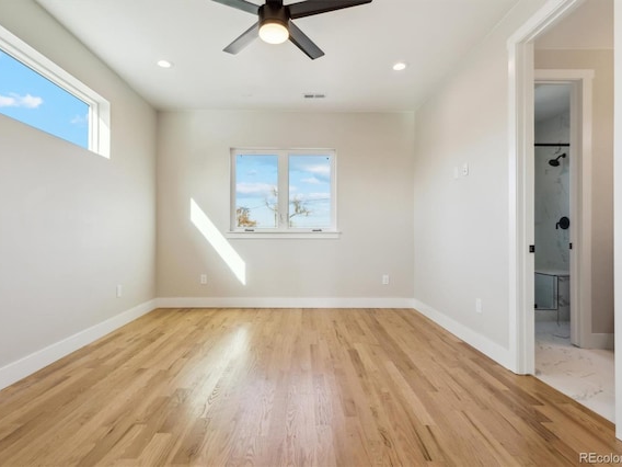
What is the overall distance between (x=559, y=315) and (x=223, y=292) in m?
3.96

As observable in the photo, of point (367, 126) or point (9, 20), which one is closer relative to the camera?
point (9, 20)

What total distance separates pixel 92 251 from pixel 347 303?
288 centimetres

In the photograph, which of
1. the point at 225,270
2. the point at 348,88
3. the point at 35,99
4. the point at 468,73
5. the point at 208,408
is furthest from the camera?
the point at 225,270

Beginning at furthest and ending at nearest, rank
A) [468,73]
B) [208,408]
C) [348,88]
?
[348,88], [468,73], [208,408]

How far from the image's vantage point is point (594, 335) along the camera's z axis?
2.62 metres

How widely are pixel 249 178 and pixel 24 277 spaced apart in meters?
2.59

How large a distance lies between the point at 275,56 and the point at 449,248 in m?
2.47

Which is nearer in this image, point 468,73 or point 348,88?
point 468,73

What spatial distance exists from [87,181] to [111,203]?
390mm

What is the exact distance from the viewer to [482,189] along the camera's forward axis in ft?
8.23

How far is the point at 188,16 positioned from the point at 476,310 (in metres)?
3.23

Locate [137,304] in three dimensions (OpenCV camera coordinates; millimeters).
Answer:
(-2007, 814, 3376)

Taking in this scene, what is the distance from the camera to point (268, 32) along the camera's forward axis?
6.12 feet

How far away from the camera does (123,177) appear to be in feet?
10.1

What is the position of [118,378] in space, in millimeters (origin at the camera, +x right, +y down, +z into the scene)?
(-1252, 943, 1897)

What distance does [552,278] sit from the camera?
355cm

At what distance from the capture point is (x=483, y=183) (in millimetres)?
2495

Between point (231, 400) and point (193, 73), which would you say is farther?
point (193, 73)

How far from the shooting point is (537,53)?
2619 mm

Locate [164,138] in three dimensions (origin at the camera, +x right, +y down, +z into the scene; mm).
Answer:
(-1928, -1245, 3862)

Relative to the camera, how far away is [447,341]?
272 cm

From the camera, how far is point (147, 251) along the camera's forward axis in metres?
3.60
